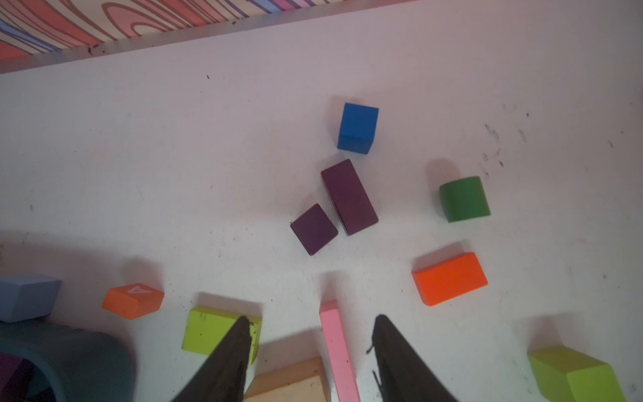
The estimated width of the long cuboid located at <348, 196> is 0.030 meters.
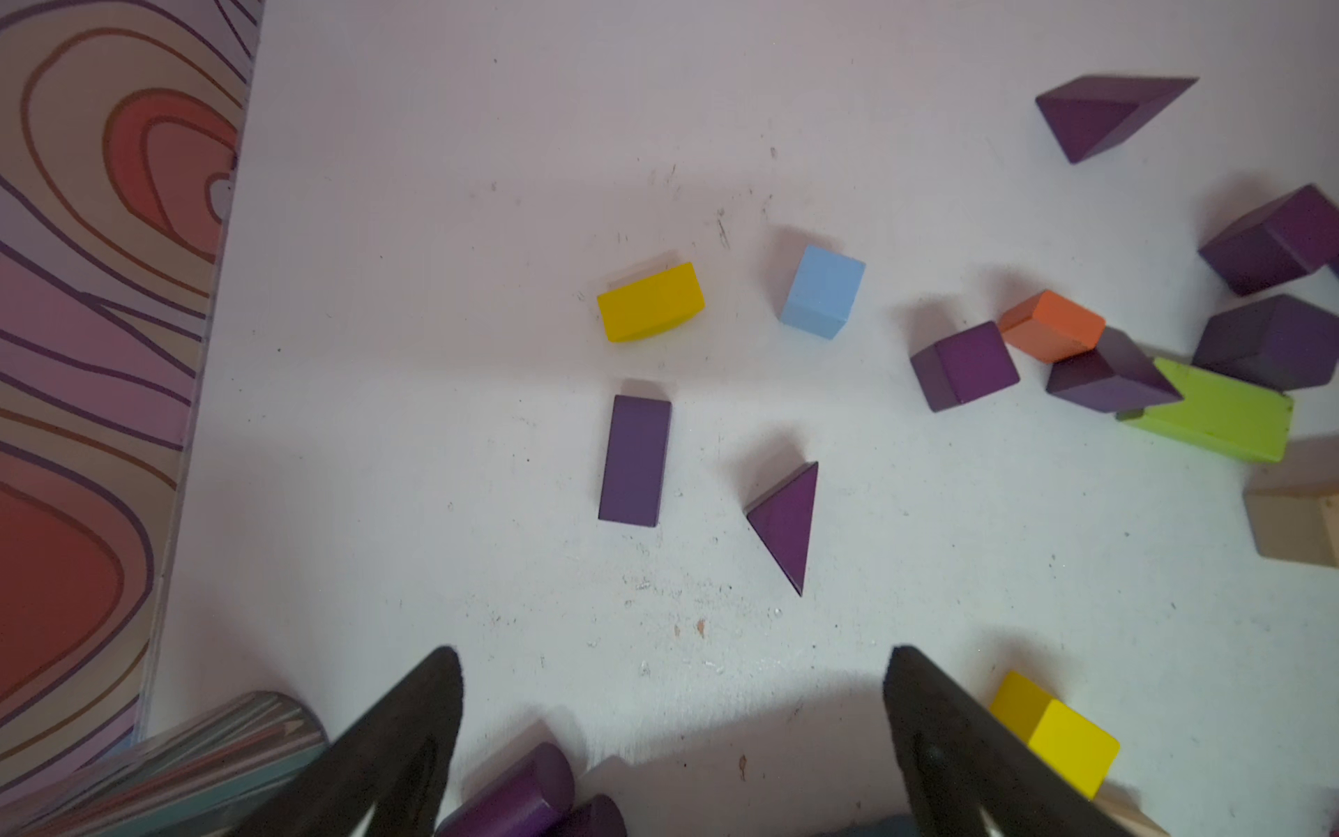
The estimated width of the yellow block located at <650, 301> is 0.029 meters.
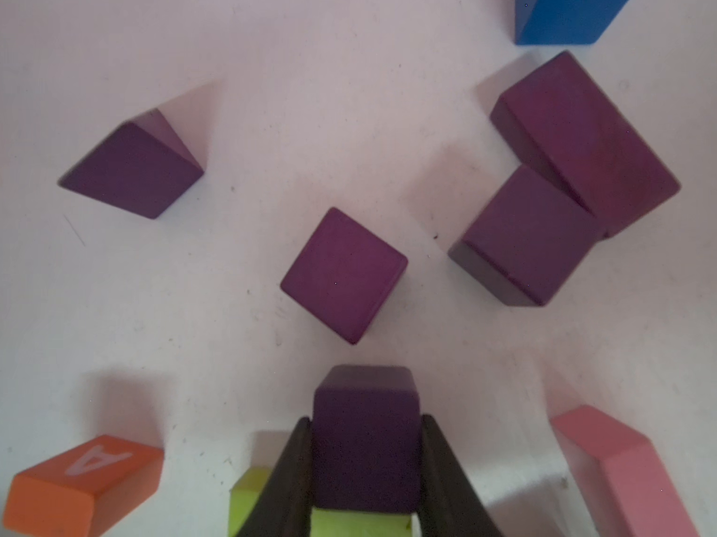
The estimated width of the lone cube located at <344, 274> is 0.030 meters.
